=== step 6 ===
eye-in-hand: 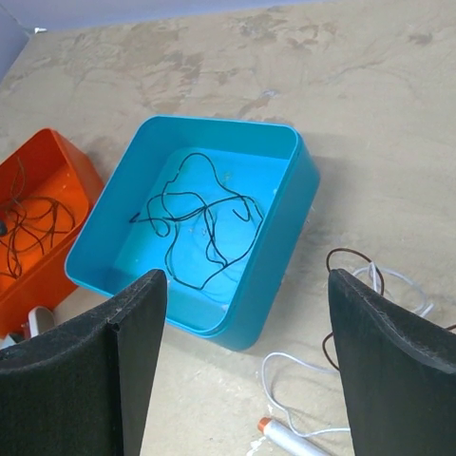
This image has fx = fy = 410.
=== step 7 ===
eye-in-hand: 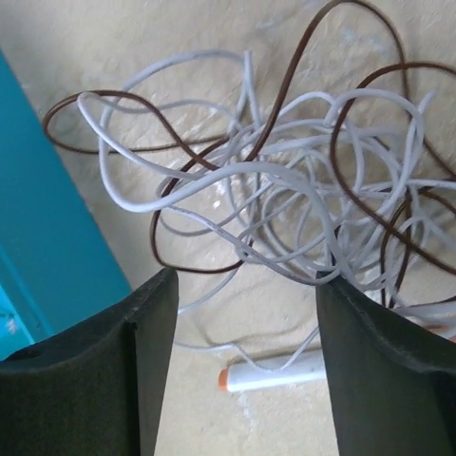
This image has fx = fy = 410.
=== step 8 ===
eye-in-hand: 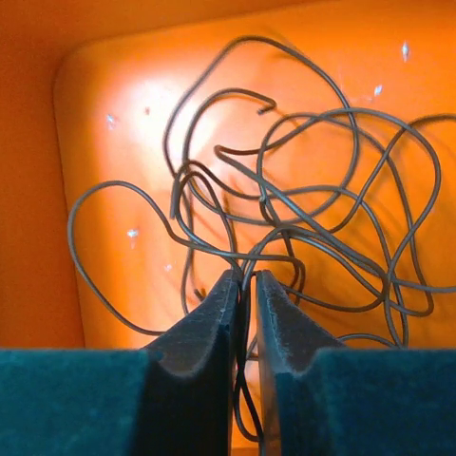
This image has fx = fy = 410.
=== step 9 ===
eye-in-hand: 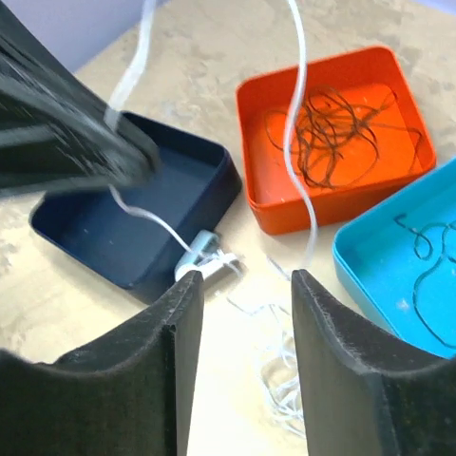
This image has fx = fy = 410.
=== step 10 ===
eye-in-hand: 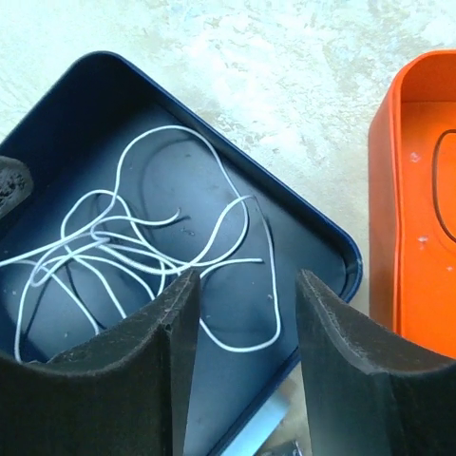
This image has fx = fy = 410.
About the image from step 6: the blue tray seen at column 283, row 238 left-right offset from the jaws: 28 mm to the right
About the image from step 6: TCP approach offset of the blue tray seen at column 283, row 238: 126 mm
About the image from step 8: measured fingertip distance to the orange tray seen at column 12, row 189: 92 mm
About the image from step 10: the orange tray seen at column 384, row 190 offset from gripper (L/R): 70 mm to the right
